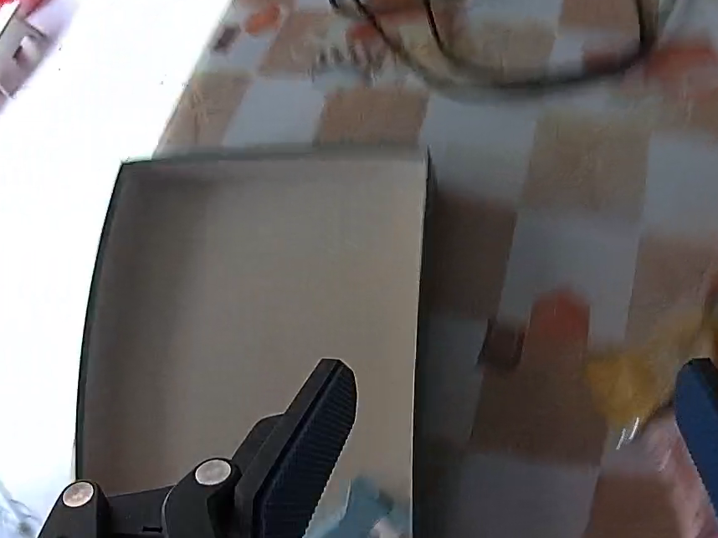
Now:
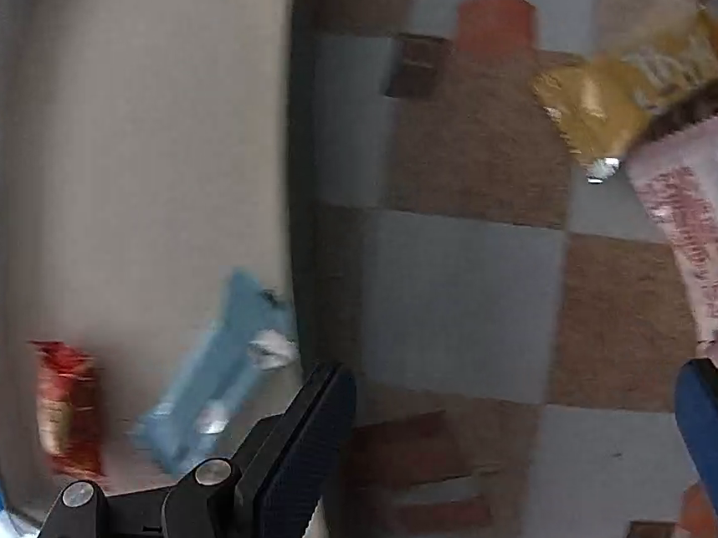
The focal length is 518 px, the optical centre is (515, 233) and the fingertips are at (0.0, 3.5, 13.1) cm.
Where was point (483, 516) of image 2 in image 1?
out of view
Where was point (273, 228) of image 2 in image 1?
[398, 448]
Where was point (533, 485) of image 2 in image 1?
out of view
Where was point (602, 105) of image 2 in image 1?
[632, 384]
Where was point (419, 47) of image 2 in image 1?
[503, 333]
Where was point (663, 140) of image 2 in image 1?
[671, 411]
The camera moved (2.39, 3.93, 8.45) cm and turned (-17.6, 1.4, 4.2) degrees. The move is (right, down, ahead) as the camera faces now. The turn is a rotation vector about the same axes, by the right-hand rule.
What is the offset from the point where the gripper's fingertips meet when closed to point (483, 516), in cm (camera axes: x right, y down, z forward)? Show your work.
Same point in image 1: out of view, so can't triangulate
Depth ≈ 18.2 cm
Right of the camera ≈ -1.3 cm
Down from the camera ≈ 11.2 cm
From the fingertips = (right, down, depth) − fingertips = (-1.3, 11.2, 18.2) − (0.0, 3.5, 13.1) = (-1.3, 7.7, 5.1) cm
If I closed now, would that point be between the fingertips? no
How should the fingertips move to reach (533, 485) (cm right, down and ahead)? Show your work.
Same point in image 1: out of view, so can't triangulate
Depth ≈ 18.2 cm
Right of the camera ≈ 0.7 cm
Down from the camera ≈ 9.7 cm
From the fingertips = (right, down, depth) − fingertips = (0.7, 9.7, 18.2) − (0.0, 3.5, 13.1) = (0.7, 6.2, 5.1) cm
If I closed now, would that point be between the fingertips? no
